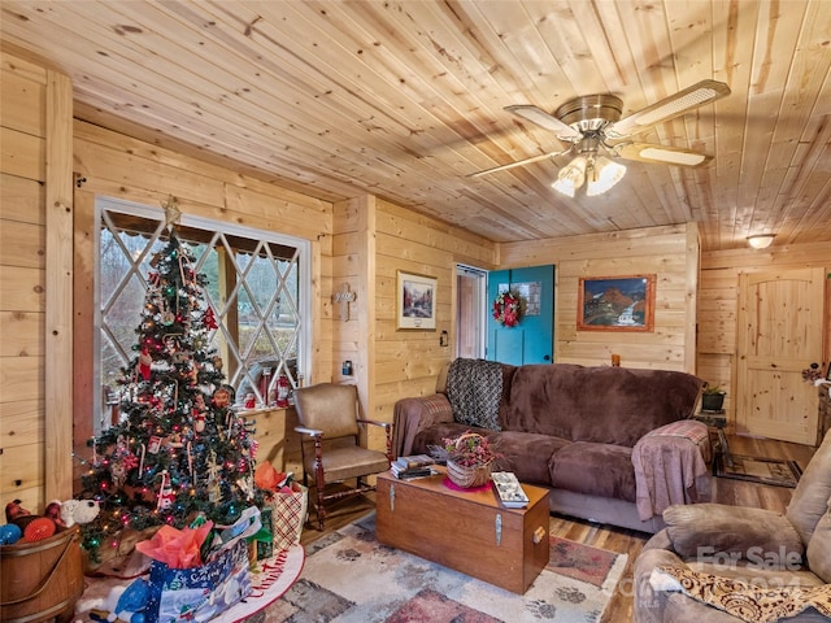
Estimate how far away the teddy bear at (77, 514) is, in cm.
188.3
